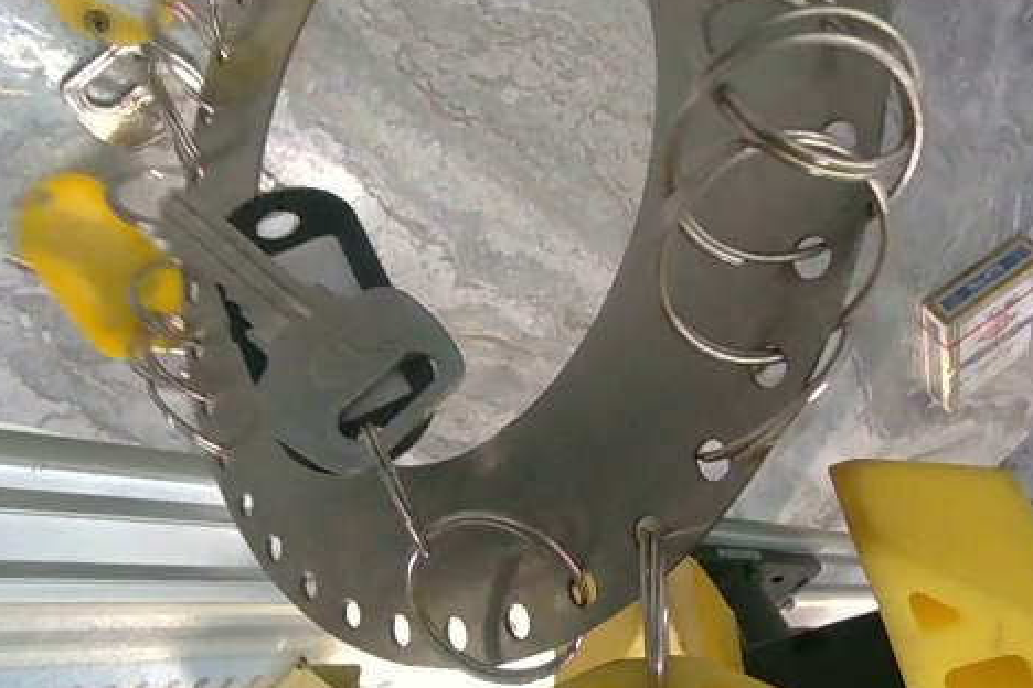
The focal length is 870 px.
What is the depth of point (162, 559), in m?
0.276
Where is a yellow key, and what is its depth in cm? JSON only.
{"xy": [91, 259], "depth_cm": 18.8}
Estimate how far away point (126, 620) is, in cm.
28.7
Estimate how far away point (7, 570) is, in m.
0.248
